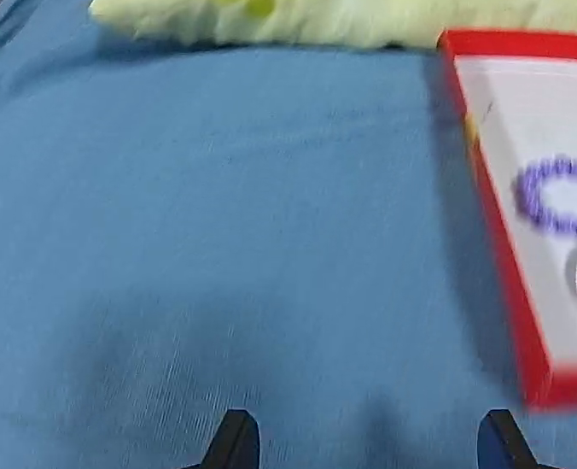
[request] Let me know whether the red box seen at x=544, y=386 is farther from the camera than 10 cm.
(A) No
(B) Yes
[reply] (B)
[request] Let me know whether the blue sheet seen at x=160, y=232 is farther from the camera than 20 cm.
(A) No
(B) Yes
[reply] (B)
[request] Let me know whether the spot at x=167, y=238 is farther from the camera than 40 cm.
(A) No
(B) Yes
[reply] (A)
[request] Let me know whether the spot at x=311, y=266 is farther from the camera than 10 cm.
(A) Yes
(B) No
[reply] (A)
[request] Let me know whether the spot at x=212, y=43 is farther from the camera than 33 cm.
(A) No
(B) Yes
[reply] (B)
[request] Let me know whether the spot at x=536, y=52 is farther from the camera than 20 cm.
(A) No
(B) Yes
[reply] (B)
